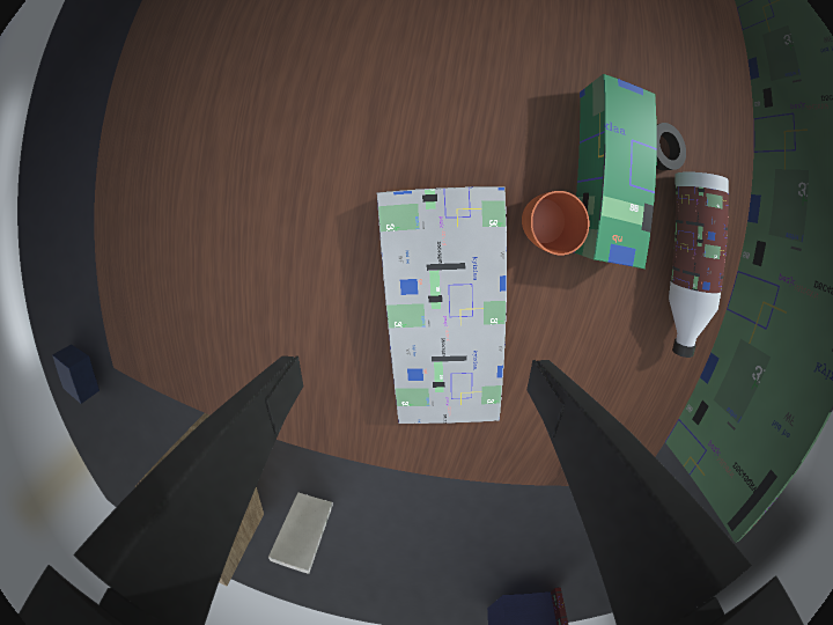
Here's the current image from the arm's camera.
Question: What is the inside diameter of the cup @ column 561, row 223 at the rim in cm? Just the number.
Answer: 5.1

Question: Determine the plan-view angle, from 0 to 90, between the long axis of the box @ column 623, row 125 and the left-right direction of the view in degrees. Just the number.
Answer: 86

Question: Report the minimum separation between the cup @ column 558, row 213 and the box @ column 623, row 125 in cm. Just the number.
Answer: 0.6

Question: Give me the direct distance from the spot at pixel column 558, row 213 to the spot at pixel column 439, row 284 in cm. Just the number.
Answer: 13.8

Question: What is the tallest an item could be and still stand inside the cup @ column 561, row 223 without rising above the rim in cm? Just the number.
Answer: 4.4

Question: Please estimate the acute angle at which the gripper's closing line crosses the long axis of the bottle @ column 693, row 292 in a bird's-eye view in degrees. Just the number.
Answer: 86

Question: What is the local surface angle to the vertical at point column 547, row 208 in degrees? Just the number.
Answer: 90

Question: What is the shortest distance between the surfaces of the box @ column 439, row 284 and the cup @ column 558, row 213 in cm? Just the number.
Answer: 1.8

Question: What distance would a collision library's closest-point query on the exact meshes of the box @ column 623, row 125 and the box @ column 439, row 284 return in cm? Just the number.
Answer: 7.4

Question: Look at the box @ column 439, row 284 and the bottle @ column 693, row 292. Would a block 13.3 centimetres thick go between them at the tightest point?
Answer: Yes.

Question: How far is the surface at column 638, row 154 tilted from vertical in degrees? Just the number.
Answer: 90

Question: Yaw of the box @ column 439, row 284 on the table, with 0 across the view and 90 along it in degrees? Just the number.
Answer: 86

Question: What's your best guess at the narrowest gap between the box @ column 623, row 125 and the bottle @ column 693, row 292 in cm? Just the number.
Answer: 5.6

